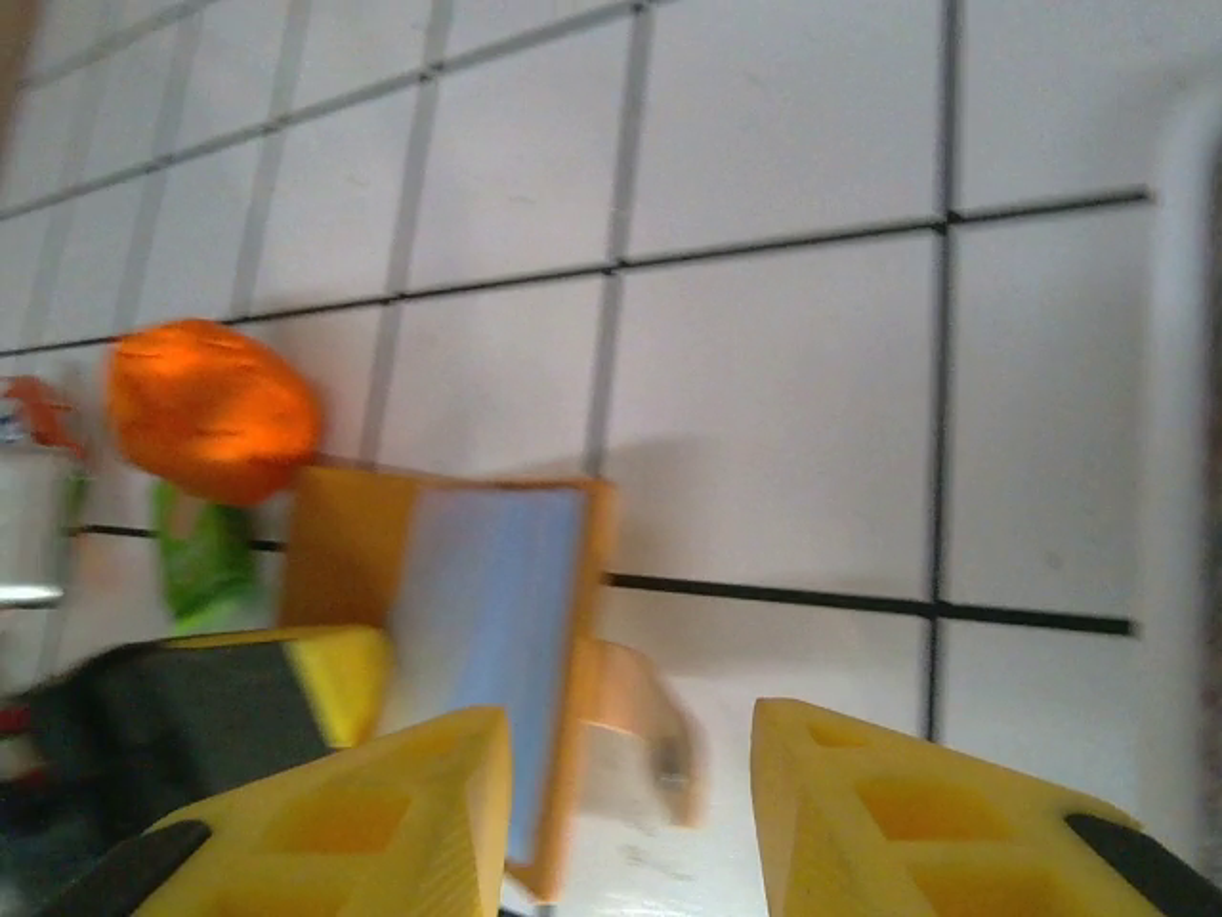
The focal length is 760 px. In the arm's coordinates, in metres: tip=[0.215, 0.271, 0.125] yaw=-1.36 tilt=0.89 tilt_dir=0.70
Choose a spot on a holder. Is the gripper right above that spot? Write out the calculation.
Holder: at (478, 621)
Where the gripper would land: (849, 715)
Offset right in the image ≈ -0.097 m
Offset up in the image ≈ 0.027 m
Image right, in the arm's axes = (cos(yaw), sin(yaw)) = (cos(-1.36), sin(-1.36)) = (0.209, -0.978)
Image up, in the arm's axes = (-sin(yaw), cos(yaw)) = (0.978, 0.209)
Move = offset right × image right + offset up × image up = -0.097 × (0.209, -0.978) + 0.027 × (0.978, 0.209) = (0.006, 0.101) m
Goal = tip + move = (0.215, 0.271) + (0.006, 0.101) = (0.221, 0.372) m
Distance to move = √(0.006² + 0.101²) = 0.101 m
Lined up (within 0.02 m)? 0.101 ≥ 0.02, so no
